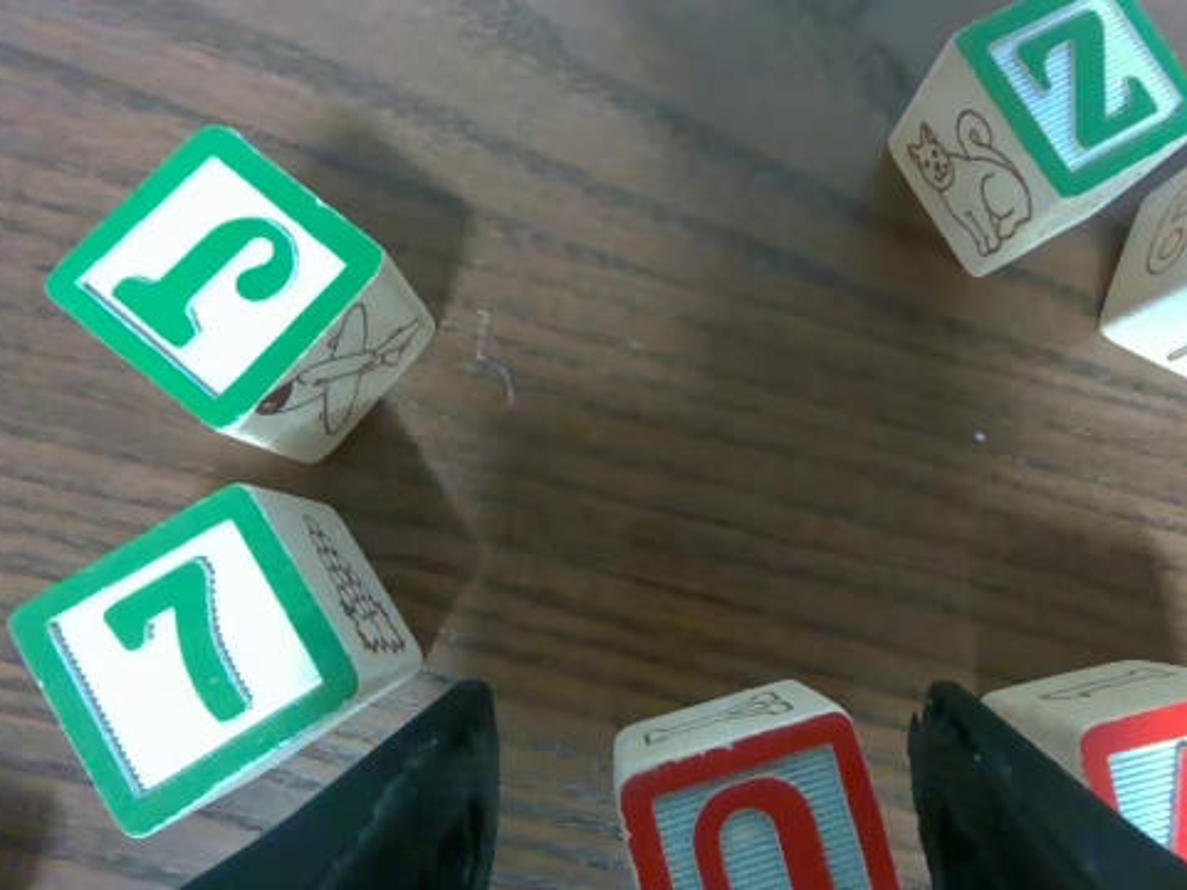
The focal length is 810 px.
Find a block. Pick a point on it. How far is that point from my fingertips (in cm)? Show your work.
Where the fingertips would meet: at (693, 730), depth ≈ 9.5 cm
Block: at (226, 639), depth ≈ 9.2 cm
Ahead = object depth - fingertip depth = 9.2 - 9.5 = -0.3 cm
Right of the fingertips ≈ -5.4 cm
Down from the fingertips ≈ -1.1 cm
Total distance = √(ahead² + right² + down²) = √((-0.3)² + (-5.4)² + (-1.1)²) = 5.5 cm
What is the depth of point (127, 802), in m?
0.09
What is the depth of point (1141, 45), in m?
0.12
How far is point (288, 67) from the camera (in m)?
0.14
